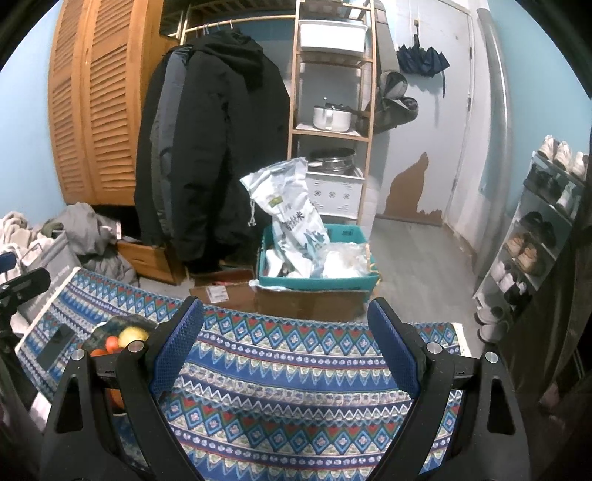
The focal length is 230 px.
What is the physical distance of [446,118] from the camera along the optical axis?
1176 millimetres

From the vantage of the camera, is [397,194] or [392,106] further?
[397,194]

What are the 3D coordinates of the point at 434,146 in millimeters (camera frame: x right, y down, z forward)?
(1084, -680, 1321)

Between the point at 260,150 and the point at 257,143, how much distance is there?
0.080 feet

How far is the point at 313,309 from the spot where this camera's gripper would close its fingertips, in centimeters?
58.6

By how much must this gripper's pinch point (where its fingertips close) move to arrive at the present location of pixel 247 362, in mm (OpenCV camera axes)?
(-75, 196, 255)

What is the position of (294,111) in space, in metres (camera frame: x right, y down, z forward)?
(0.029, -0.460, 0.729)

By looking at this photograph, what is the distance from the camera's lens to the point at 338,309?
26.94 inches

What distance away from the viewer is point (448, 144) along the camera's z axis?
50.50 inches

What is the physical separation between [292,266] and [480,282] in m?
1.298

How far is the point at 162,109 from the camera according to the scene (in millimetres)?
533

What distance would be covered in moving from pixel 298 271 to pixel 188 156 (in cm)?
45.6

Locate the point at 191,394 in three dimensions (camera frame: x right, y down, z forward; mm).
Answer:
(-162, 266, 299)

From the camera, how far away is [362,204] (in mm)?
815

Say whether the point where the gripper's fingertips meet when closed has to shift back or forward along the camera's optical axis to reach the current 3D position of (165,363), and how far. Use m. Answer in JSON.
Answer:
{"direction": "back", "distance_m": 0.063}

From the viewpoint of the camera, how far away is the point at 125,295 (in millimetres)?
479

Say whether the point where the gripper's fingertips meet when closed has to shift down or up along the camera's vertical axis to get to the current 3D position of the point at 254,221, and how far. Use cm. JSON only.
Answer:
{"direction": "up", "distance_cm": 8.7}

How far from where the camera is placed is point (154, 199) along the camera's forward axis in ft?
2.140

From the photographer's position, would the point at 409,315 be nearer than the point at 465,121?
Yes

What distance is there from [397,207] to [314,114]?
46.28 inches

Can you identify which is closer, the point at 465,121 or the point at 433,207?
the point at 465,121

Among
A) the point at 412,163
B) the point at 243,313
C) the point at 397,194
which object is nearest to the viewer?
the point at 243,313

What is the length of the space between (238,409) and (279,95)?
0.995 meters

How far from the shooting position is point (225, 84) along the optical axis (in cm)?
54.5

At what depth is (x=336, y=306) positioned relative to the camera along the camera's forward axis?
26.58 inches

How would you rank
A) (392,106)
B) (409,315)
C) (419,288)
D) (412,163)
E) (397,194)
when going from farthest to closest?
(397,194) > (412,163) > (419,288) > (409,315) > (392,106)

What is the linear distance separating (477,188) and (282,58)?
61.18 inches
